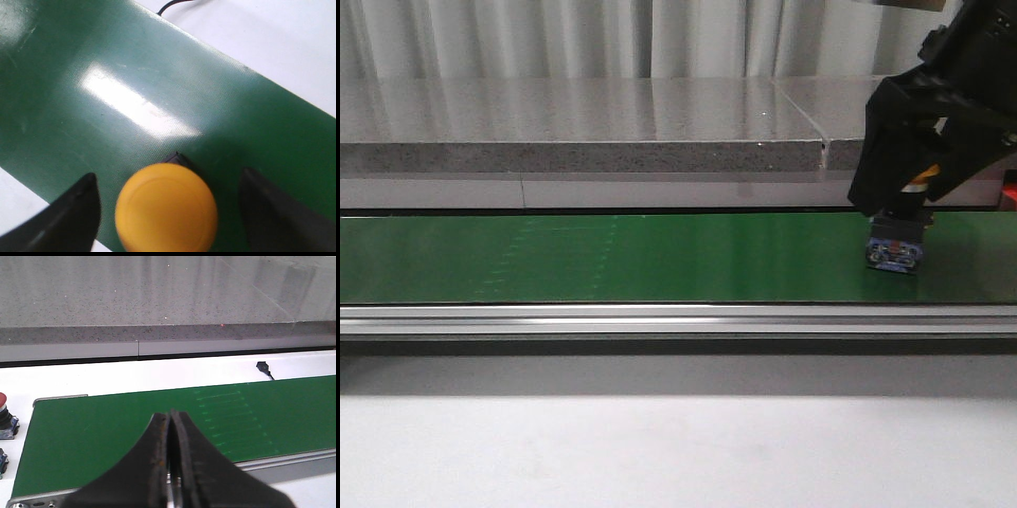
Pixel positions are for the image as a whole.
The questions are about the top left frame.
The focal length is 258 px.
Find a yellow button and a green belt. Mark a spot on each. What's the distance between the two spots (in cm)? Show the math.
Yellow button: at (166, 208), depth ≈ 8.9 cm
Green belt: at (132, 78), depth ≈ 17.5 cm
Offset in the image plane ≈ 6.2 cm
Depth offset = 17.5 - 8.9 = 8.6 cm
Total distance = √(offset in the image plane² + depth offset²) = √(6.2² + 8.6²) = 10.6 cm
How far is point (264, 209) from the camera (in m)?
0.09
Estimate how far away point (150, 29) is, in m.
0.18
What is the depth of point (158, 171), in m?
0.09
